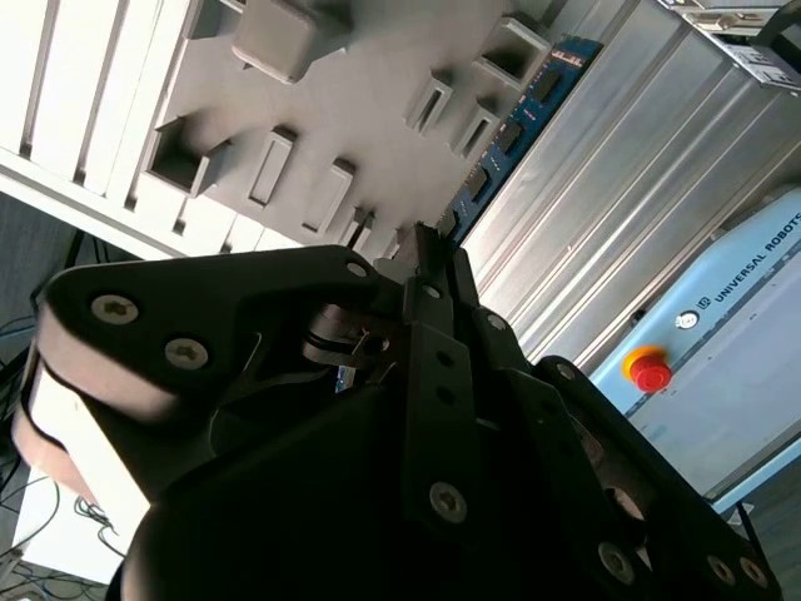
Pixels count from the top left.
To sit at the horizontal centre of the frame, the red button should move left.
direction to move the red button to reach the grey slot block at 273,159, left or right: left
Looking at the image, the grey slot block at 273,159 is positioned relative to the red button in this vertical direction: up.
